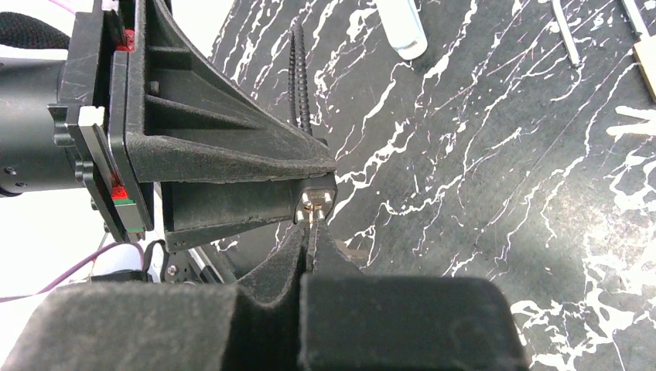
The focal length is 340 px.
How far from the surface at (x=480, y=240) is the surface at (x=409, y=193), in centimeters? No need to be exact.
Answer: Approximately 8 cm.
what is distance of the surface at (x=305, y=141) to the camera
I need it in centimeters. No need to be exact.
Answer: That's 15 cm.
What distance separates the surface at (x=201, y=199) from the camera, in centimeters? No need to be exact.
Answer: 16 cm from the camera.
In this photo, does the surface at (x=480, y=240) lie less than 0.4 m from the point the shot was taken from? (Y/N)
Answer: Y
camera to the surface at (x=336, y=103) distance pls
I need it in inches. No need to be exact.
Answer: I'd estimate 16 in.
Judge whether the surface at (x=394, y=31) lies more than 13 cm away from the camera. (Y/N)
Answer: Y
